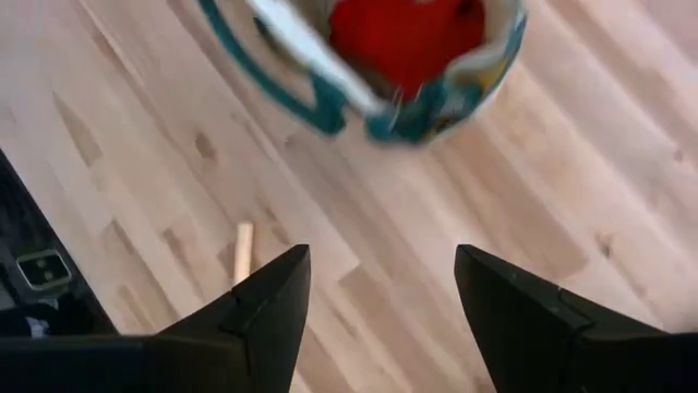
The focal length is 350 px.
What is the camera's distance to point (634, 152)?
0.915ft

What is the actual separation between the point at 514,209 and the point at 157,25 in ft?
1.389

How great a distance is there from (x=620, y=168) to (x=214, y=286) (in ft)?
1.347

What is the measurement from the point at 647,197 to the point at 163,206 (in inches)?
18.71

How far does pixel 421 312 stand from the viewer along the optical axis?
340 mm

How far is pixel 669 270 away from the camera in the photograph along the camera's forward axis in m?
0.279

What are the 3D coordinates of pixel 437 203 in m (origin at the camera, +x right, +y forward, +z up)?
(0.075, 0.326, -0.006)

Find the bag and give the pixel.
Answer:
(371,55)

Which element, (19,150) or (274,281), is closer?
(274,281)

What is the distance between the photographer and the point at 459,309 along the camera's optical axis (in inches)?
12.94

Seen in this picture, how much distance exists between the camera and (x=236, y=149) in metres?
0.379

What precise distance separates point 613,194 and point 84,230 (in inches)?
22.83

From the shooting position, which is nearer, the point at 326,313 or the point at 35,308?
the point at 326,313

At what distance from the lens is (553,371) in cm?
6.3

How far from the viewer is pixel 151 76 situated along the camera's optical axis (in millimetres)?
401

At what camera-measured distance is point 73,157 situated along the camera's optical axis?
44.1 cm

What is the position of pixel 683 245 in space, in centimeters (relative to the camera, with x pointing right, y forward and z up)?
(25.7, 27.5, -3.8)

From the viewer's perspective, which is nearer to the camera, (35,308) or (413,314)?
(413,314)
